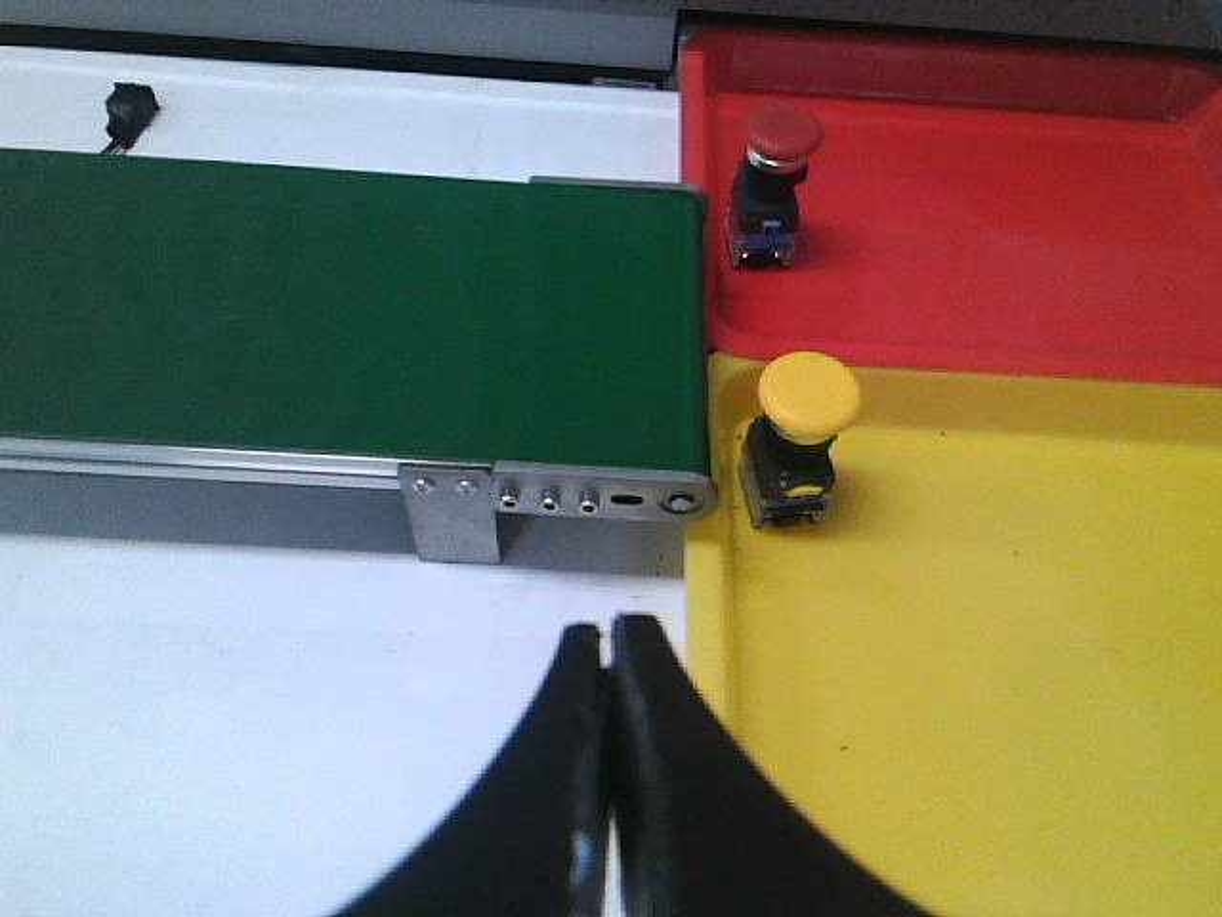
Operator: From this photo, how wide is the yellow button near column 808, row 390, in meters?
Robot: 0.036 m.
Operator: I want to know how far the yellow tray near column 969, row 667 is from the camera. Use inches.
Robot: 14.3 in.
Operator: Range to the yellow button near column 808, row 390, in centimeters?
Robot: 34.4 cm.
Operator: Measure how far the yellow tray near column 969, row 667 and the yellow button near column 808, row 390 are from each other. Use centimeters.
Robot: 12.5 cm.
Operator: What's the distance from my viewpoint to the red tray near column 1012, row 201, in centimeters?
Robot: 52.1 cm.
